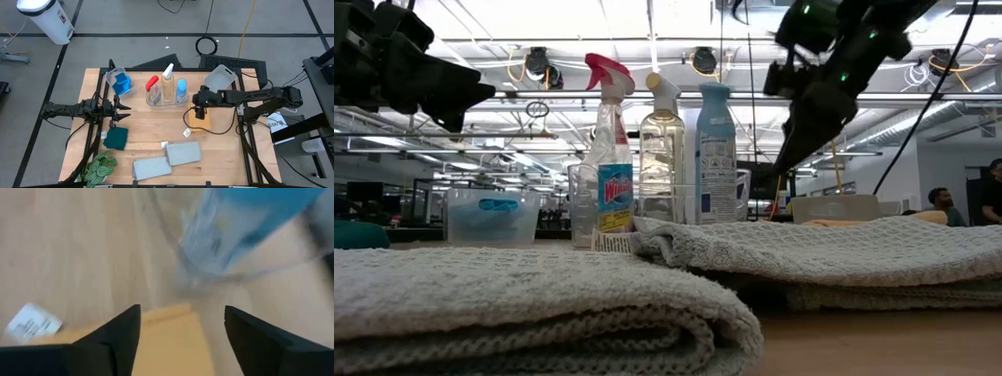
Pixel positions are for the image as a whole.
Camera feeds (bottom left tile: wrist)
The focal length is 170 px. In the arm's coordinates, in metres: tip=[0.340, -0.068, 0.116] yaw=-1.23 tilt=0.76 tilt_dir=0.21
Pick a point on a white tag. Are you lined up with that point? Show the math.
White tag: pixel (33, 323)
Going straight down, the gripper lands at: (164, 331)
Error right in the picture: about -0.153 m
Error up in the picture: about 0.005 m
Picture right, in the arm's axes = (cos(yaw), sin(yaw)) = (cos(-1.23), sin(-1.23)) = (0.334, -0.942)
Picture up, in the arm's axes = (-sin(yaw), cos(yaw)) = (0.942, 0.334)
Move = error right * picture right + error up * picture up = -0.153 * (0.334, -0.942) + 0.005 * (0.942, 0.334) = (-0.046, 0.146) m
Goal = tip + move = (0.340, -0.068) + (-0.046, 0.146) = (0.294, 0.078) m
Distance to move = sqrt((-0.046)^2 + 0.146^2) = 0.153 m
Lined up (within 0.02 m)? 0.153 >= 0.02, so no
